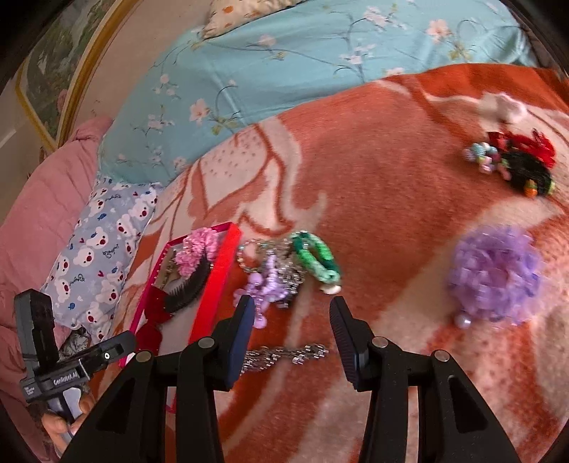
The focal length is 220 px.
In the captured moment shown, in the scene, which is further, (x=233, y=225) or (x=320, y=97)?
(x=320, y=97)

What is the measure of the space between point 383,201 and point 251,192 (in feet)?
0.807

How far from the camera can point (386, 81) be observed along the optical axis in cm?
29.8

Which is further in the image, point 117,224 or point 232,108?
point 117,224

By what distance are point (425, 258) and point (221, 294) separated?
251 millimetres

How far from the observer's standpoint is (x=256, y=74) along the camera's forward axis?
35.2 centimetres

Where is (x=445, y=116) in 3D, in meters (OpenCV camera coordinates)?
(0.229, -0.187, 0.218)

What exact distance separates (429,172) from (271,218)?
240mm

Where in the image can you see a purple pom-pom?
(494, 274)

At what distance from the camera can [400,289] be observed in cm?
16.1

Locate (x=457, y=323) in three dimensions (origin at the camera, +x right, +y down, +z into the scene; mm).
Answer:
(119, 55, 112)

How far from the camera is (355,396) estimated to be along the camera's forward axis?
0.410 ft

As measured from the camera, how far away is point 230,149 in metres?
0.448

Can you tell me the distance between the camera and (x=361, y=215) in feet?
0.782

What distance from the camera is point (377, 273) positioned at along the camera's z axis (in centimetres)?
18.4

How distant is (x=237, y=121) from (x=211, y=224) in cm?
25.2

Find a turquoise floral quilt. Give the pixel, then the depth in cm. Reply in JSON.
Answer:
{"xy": [284, 71], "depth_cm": 34.4}

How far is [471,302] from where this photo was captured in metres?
0.099

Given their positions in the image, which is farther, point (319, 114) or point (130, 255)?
point (130, 255)

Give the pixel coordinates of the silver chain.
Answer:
(284, 355)

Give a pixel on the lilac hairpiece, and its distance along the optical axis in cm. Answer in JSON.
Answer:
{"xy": [266, 285], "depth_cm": 24.6}

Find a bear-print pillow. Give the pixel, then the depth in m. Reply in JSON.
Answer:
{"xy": [99, 242], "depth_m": 0.460}
